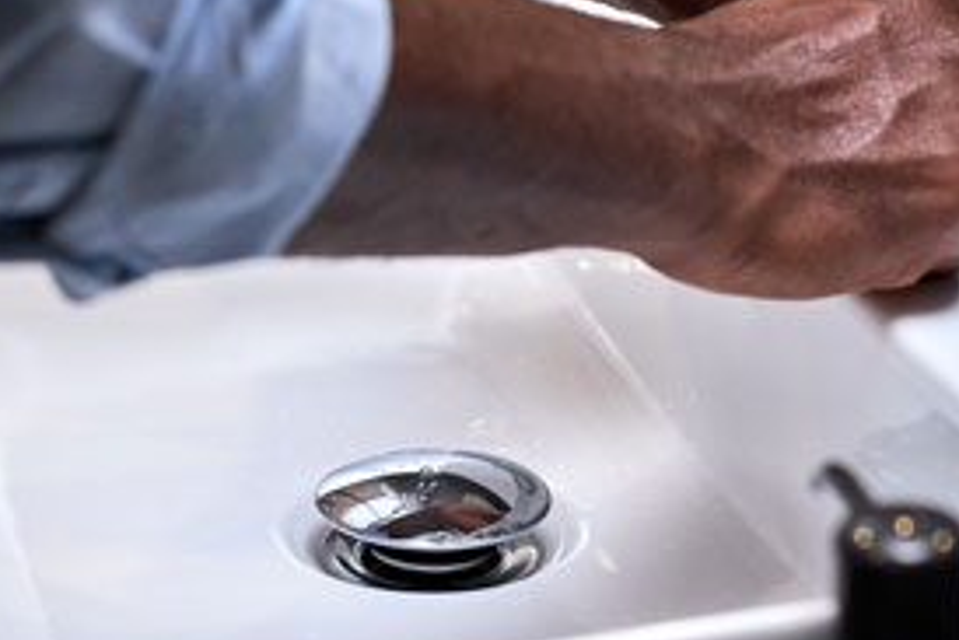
Prompt: Need the farther of the chrome drain stopper at (432, 519) and the spot at pixel (99, 222) from the camera.
Response: chrome drain stopper at (432, 519)

Prompt: How far away from the viewer does the spot at pixel (502, 124) sit? Use m.
Response: 1.041

Prompt: Is the spot at pixel (103, 246) further away from the camera than the spot at pixel (519, 407)?
Response: No.

Prompt: For the log: distance between the spot at pixel (99, 222) and the chrome drain stopper at (432, 519)? Use m.
Response: 0.343

Prompt: how far between the spot at pixel (502, 124) and the spot at pixel (103, 246)
Use m.
Response: 0.111

